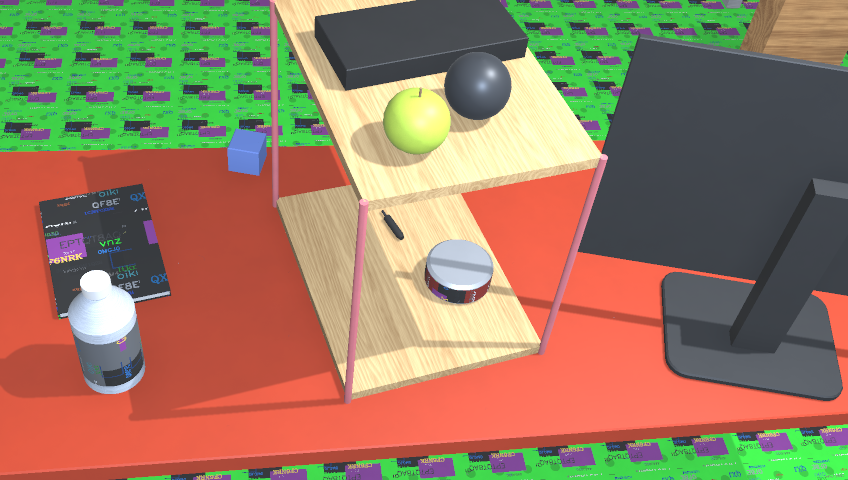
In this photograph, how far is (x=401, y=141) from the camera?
912 millimetres

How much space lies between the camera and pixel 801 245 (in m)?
1.090

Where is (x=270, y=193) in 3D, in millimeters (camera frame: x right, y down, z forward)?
(-210, -64, 1343)

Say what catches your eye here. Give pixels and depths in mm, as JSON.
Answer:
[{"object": "ball", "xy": [477, 85], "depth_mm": 938}, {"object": "can", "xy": [458, 271], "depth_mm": 1218}]

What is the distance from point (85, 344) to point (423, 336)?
38.8 cm

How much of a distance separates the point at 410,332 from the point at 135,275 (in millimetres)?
347

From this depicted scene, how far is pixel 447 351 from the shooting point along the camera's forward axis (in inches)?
46.31

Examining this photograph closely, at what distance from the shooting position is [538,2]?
126.51 inches

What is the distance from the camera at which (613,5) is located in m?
3.247

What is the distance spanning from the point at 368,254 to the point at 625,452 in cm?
105.0

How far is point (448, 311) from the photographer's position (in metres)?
1.218

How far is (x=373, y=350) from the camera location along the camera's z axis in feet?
3.825

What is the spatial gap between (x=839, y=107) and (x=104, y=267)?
2.820 ft

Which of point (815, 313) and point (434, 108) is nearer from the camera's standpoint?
point (434, 108)

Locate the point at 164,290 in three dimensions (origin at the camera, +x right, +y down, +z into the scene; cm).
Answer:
(-31.7, 6.2, 119.8)

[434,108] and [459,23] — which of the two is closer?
[434,108]

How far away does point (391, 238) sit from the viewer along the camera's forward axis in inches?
50.85
